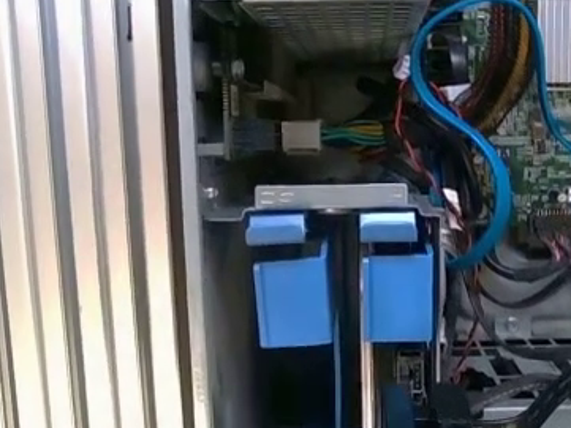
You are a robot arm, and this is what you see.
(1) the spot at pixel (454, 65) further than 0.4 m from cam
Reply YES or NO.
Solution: NO
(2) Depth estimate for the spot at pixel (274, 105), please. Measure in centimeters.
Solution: 23.6 cm
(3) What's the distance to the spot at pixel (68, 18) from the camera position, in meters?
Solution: 0.346 m
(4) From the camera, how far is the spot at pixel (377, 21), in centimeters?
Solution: 19.6 cm
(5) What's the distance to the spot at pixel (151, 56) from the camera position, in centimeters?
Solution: 34.4 cm
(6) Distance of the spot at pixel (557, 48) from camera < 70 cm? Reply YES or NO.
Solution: YES
